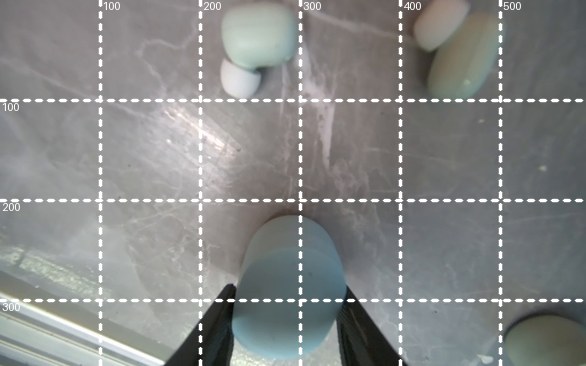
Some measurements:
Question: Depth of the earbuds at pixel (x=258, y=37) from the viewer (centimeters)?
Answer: 5.6 centimetres

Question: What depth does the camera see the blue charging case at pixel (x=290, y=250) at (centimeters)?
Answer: 6.9 centimetres

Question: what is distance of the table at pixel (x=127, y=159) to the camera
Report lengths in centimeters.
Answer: 8.1 centimetres

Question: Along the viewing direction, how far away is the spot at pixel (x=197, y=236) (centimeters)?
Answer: 9.5 centimetres

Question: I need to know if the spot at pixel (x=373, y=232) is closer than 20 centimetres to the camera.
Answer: Yes

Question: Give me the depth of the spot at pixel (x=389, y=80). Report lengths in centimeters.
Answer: 7.0 centimetres

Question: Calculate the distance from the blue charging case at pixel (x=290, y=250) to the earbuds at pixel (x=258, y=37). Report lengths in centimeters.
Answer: 6.1 centimetres

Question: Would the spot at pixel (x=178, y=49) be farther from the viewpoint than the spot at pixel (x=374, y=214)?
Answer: No

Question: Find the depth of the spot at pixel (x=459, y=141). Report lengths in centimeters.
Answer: 7.8 centimetres

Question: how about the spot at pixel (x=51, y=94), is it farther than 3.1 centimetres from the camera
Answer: Yes

